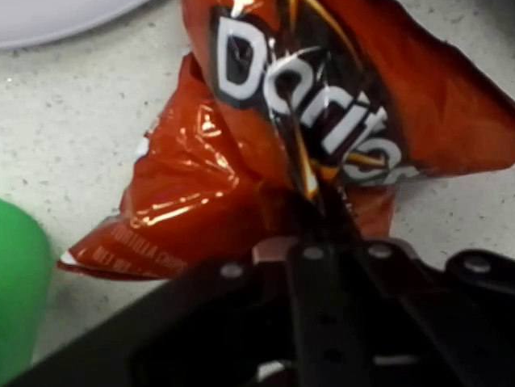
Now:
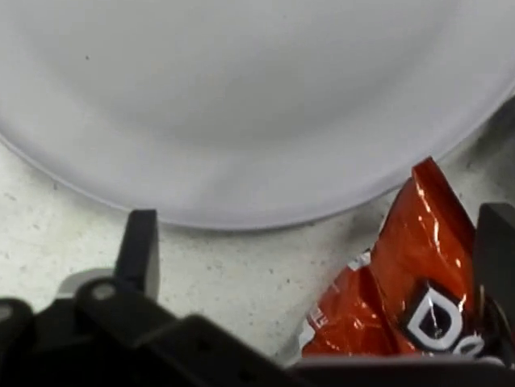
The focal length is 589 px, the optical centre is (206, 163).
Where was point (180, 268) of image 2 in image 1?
[15, 112]
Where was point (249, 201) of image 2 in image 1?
[52, 3]
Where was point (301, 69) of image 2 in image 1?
out of view
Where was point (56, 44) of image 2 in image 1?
out of view
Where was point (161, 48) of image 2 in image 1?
out of view
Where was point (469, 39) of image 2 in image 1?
out of view
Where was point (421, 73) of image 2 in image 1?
out of view
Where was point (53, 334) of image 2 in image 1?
on the gripper
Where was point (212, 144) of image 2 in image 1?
out of view
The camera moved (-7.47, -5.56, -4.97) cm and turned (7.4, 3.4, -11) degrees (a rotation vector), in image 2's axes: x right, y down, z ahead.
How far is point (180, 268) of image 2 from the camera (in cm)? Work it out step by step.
Match in image 1: (15, 112)
Lens distortion: small
Corrected for the turn = (15, 112) rotated by (-7.4, -3.4, 11) degrees = (-17, 148)
Disparity in x = -17 - 180 = -197 px
Pixels from centre = -17 - 206 = -223 px
Depth = (focal length * move right - pixels from centre * move ahead) / disparity = (589 * (-7.47) - (-223) * (-4.97)) / (-197) = (-4399.83 - 1108.31) / (-197) = -5508.14 / (-197) = 28.0 cm
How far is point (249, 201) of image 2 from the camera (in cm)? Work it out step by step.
Match in image 1: (52, 3)
Lens distortion: small
Corrected for the turn = (52, 3) rotated by (-7.4, -3.4, 11) degrees = (45, 51)
Disparity in x = 45 - 249 = -204 px
Pixels from centre = 45 - 206 = -161 px
Depth = (focal length * move right - pixels from centre * move ahead) / disparity = (589 * (-7.47) - (-161) * (-4.97)) / (-204) = (-4399.83 - 800.17) / (-204) = -5200 / (-204) = 25.5 cm
